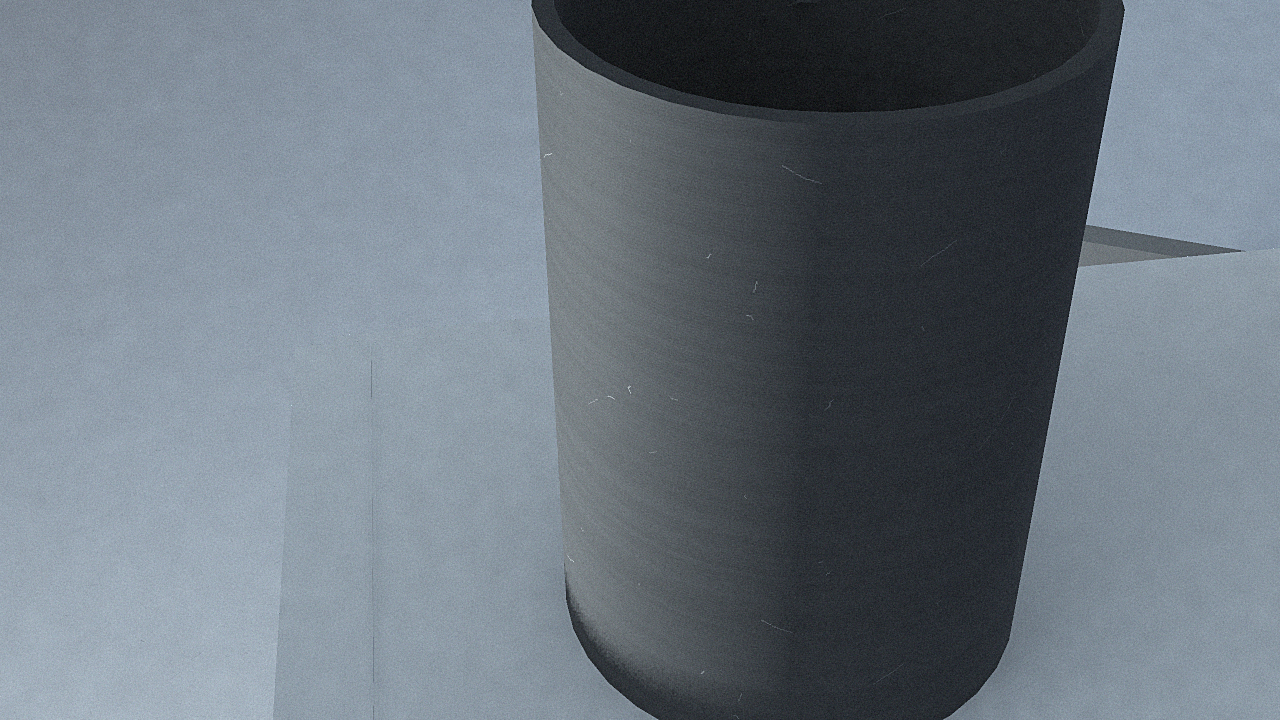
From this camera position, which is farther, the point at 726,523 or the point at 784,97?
the point at 784,97

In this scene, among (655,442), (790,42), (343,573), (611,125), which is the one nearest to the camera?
(611,125)

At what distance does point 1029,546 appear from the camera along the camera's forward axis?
28.4cm

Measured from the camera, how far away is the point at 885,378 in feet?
0.66

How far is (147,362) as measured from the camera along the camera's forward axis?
2.34 m

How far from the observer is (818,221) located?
187mm

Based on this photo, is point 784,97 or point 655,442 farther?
point 784,97

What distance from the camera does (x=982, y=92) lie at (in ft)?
0.81

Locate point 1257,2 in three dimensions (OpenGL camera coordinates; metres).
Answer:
(1.335, 0.773, -3.343)

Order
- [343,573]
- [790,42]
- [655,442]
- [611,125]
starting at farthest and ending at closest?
[343,573] → [790,42] → [655,442] → [611,125]

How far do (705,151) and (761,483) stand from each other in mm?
51

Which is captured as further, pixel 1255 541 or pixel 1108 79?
pixel 1255 541

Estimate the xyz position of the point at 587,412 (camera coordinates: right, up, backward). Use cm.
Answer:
(-0.8, -0.8, -22.8)

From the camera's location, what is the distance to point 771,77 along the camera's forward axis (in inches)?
10.22

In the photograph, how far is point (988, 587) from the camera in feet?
0.79

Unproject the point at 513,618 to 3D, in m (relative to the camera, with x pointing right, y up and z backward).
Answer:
(-0.022, -0.045, -0.271)

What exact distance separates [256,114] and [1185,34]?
190.1cm

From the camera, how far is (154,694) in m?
1.81

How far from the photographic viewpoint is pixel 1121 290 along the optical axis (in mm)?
351

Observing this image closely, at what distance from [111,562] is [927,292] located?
1953 mm

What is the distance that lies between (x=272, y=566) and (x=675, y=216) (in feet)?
6.14

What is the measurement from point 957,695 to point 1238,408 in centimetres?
10.6
